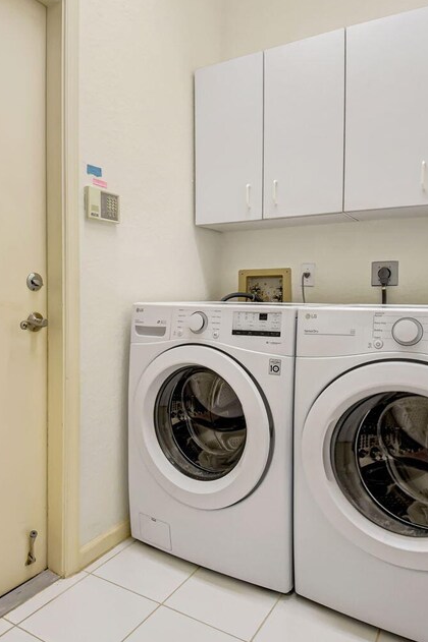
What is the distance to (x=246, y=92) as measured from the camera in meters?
2.21

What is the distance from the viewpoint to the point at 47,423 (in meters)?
1.69

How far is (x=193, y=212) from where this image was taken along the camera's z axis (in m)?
2.36

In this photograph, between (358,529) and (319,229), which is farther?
(319,229)

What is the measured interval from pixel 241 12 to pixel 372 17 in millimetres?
662

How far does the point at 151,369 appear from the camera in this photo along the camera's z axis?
1.78 meters

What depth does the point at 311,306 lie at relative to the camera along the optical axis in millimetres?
1550

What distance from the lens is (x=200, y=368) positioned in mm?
1778

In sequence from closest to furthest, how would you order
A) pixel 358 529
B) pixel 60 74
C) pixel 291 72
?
pixel 358 529, pixel 60 74, pixel 291 72

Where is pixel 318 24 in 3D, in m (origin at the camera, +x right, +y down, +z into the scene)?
(0.45, -1.28, 2.37)

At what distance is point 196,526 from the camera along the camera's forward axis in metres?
1.70

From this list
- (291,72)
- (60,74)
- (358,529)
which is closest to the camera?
(358,529)

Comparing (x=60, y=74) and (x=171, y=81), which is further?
(x=171, y=81)

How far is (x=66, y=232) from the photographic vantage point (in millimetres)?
1656

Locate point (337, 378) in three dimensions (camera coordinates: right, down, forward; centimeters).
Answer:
(36, 18, 144)

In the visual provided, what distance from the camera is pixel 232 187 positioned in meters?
2.25

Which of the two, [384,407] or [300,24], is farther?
[300,24]

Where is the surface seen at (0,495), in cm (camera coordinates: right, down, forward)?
(-71, 58, 152)

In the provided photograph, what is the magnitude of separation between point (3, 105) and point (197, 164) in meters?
0.96

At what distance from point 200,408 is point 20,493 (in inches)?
27.9

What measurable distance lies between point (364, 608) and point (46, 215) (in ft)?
5.33

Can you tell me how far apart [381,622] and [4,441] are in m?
1.30

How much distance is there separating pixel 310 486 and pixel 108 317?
946 millimetres
